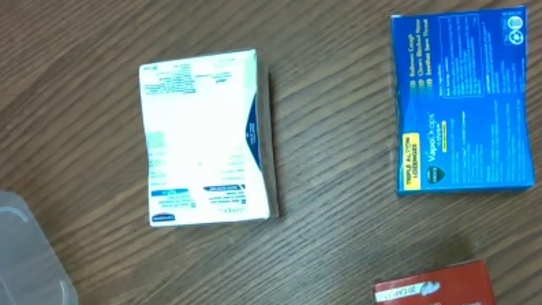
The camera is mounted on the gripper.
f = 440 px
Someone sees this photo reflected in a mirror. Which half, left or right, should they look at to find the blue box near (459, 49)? left
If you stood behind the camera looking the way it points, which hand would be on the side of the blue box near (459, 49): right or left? right
